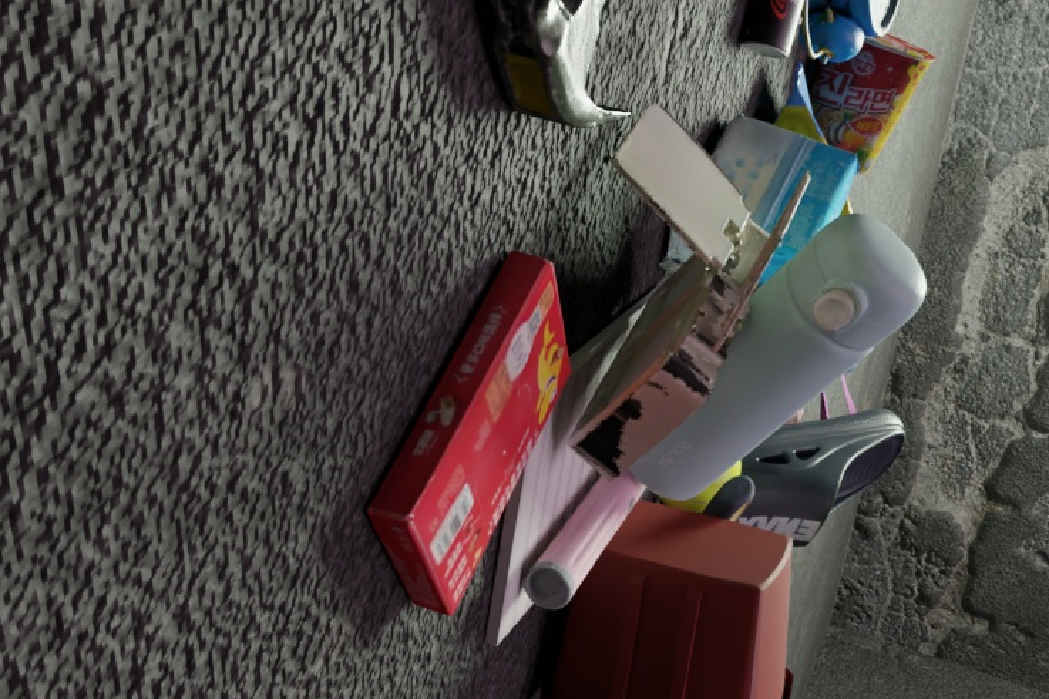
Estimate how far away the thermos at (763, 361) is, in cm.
71.4
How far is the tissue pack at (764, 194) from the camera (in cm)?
83.2
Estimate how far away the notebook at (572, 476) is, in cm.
73.8
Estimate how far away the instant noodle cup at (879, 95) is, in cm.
111.4
